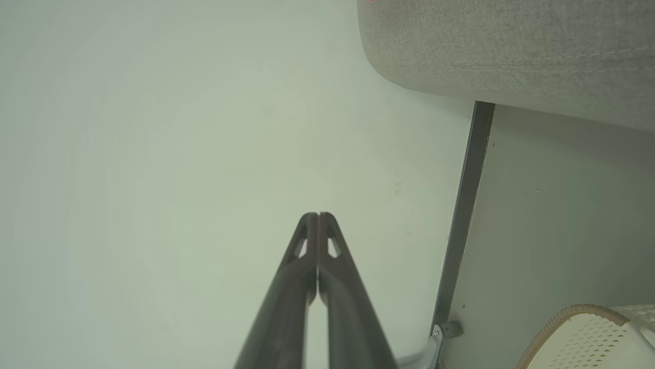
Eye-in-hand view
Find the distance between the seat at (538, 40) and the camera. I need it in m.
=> 0.16 m
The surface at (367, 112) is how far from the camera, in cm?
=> 61 cm
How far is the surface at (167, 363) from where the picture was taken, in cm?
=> 76 cm
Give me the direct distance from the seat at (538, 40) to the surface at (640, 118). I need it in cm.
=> 7 cm
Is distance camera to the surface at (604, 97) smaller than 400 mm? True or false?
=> true
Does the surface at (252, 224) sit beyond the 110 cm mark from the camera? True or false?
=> false
